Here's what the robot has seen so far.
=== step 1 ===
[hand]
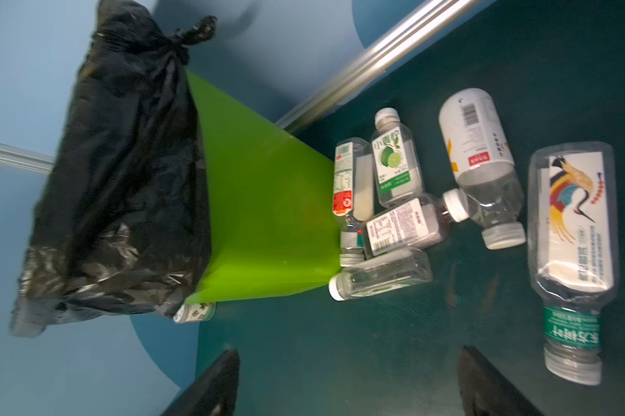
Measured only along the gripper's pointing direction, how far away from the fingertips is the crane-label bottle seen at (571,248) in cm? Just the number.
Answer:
13.1
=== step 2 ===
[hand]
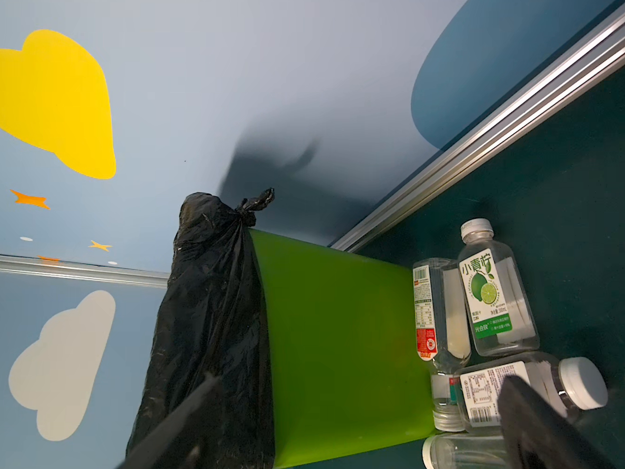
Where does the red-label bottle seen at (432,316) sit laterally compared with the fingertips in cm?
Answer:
right 11.2
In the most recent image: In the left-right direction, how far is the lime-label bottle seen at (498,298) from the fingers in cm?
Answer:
right 17.4
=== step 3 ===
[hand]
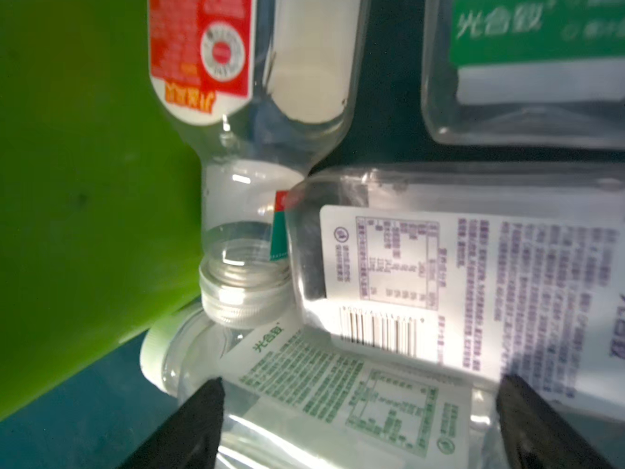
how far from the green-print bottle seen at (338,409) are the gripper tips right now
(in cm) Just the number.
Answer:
0.6
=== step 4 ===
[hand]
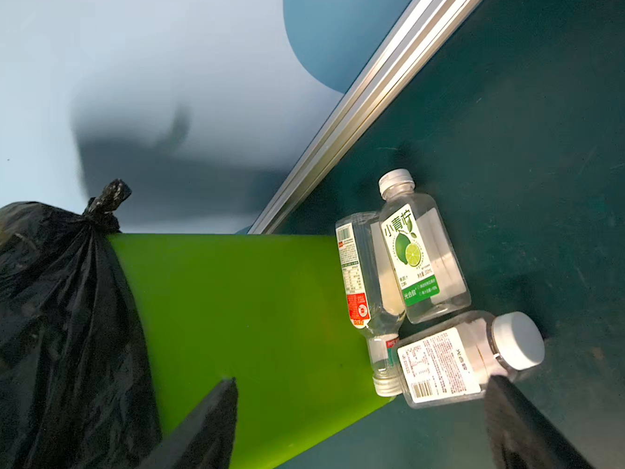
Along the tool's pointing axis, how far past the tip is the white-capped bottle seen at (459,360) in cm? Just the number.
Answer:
13.7
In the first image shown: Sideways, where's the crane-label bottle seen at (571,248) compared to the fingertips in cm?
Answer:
right 20.7
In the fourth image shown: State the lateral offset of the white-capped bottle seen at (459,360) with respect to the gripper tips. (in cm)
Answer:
right 9.9
